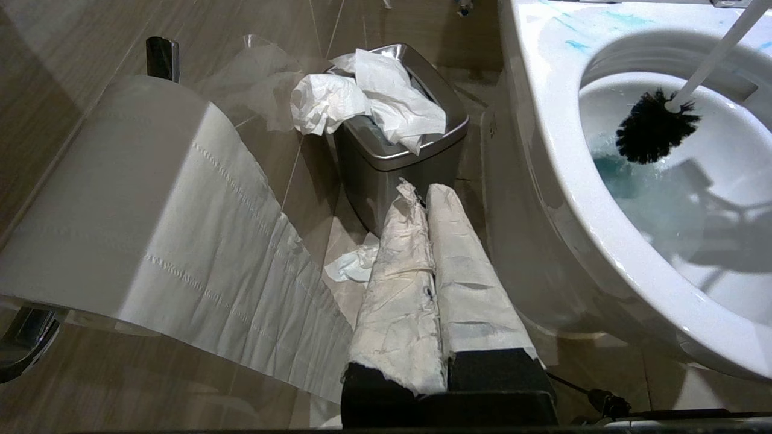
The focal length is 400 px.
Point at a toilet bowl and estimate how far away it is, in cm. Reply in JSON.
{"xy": [631, 245], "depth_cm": 35.5}
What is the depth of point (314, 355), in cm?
40.3
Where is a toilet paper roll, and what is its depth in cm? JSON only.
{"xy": [154, 243], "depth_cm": 15.2}
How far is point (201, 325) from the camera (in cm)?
19.0
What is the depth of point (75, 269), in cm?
13.6
